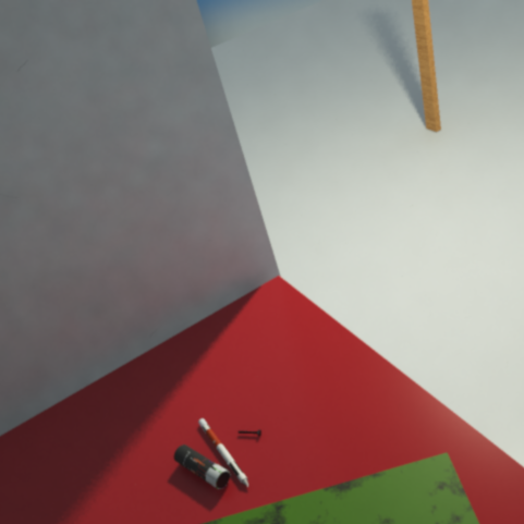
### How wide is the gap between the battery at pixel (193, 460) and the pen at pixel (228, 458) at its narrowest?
6 mm.

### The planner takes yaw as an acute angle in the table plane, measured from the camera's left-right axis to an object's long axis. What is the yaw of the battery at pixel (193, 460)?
42°.

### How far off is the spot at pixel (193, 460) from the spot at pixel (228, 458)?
38 mm.

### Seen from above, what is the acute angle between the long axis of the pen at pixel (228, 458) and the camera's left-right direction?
60°.

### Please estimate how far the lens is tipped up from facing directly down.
57°.

